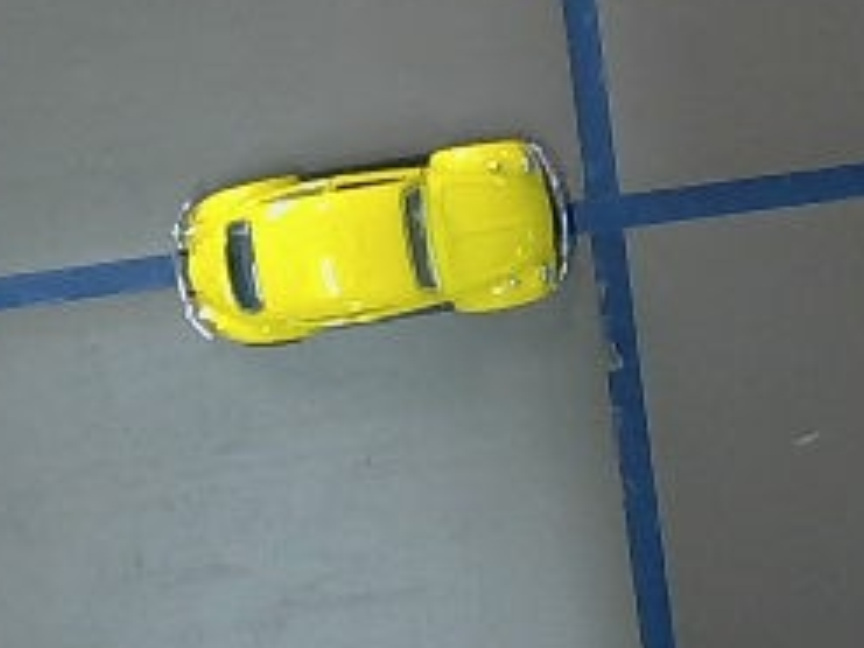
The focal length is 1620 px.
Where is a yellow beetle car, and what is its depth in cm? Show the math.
Location: (288, 257)
Opposite edges: (181, 277), (567, 213)
Size in pixels = sqrt((567 - 181)^2 + (277 - 213)^2) = 391 px
True size: about 11.2 cm
Depth = focal length * true size / size in pixels = 1620 * 11.2 / 391 = 46.4 cm
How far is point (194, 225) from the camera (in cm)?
46.3
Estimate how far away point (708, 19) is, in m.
0.474
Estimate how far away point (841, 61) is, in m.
0.473
